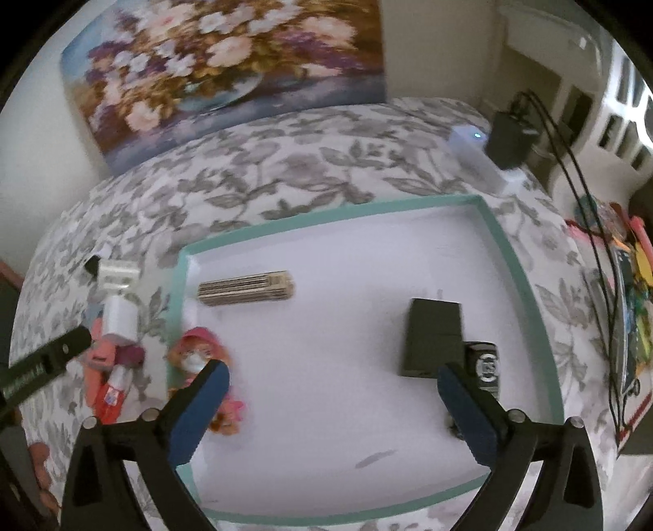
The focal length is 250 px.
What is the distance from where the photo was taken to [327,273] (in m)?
0.207

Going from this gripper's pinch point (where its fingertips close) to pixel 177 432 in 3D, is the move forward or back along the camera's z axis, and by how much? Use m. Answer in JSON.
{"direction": "back", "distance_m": 0.070}

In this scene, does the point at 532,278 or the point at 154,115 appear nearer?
the point at 532,278

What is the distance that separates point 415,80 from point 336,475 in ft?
1.968

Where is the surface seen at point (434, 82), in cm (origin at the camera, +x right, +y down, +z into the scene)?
(20.8, -41.3, 34.8)

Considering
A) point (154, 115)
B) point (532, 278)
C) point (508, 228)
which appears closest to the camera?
point (532, 278)

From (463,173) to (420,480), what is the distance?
31.7cm

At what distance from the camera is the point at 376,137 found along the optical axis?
0.290 metres

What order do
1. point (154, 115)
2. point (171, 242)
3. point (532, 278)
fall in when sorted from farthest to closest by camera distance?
point (154, 115), point (171, 242), point (532, 278)

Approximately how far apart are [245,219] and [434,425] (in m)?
0.255

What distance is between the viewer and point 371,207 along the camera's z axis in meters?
0.204

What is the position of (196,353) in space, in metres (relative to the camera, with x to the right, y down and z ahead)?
(-0.092, 0.045, 0.150)

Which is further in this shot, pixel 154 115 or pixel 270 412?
pixel 154 115

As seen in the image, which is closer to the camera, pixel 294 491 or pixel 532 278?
pixel 294 491

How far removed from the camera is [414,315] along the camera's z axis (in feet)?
0.520

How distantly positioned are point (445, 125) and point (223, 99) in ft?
1.202

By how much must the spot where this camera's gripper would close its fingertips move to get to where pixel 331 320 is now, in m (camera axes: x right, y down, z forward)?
(-0.001, -0.012, 0.062)

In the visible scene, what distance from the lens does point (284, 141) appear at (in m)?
0.303

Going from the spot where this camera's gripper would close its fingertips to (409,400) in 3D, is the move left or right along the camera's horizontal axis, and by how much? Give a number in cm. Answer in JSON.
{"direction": "right", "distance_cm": 5.5}

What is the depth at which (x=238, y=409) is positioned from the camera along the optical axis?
0.155 meters

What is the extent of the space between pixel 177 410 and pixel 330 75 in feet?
1.471

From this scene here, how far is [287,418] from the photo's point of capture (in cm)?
16.3

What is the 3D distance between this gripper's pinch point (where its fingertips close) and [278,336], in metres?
0.073

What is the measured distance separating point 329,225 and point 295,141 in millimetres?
176

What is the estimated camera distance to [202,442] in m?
0.157

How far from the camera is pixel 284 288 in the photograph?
0.186m

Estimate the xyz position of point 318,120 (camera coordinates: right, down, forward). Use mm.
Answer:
(-19, -257, 324)
